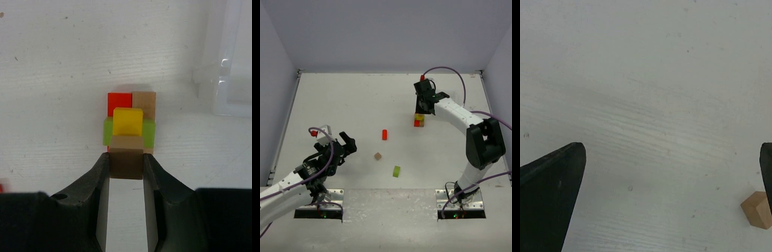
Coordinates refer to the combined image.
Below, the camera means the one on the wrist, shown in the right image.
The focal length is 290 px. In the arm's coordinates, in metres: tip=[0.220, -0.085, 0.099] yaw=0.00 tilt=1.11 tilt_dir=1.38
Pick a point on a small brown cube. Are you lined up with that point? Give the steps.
Small brown cube: at (757, 209)
Going straight down, the gripper lands at: (628, 173)
Error right in the image ≈ 0.114 m
Error up in the image ≈ -0.031 m
Image right, in the arm's axes = (cos(yaw), sin(yaw)) = (cos(0.00), sin(0.00)) = (1.000, 0.000)
Image up, in the arm's axes = (-sin(yaw), cos(yaw)) = (0.000, 1.000)
Move = error right × image right + error up × image up = 0.114 × (1.000, 0.000) + (-0.031) × (0.000, 1.000) = (0.114, -0.031) m
New position = tip + move = (0.220, -0.085) + (0.114, -0.031) = (0.334, -0.116) m
Length of the move = √(0.114² + (-0.031)²) = 0.118 m
Lined up (within 0.02 m)? 0.118 ≥ 0.02, so no
